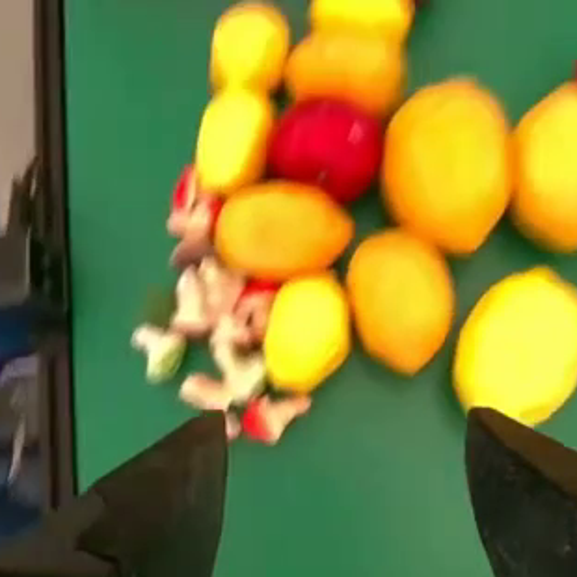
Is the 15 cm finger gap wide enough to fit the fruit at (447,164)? yes
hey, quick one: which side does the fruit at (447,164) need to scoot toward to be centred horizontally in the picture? left
